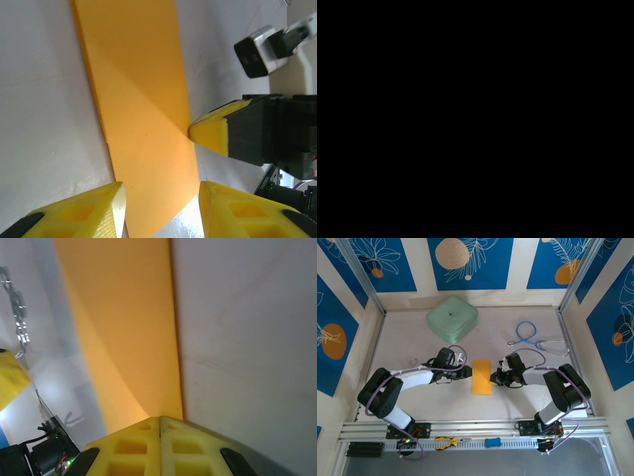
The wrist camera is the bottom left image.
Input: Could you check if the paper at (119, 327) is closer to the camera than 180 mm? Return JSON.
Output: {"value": true}
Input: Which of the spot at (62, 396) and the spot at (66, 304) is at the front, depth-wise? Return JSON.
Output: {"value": "spot at (66, 304)"}
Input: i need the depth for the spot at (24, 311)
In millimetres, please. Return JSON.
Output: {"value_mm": 330}
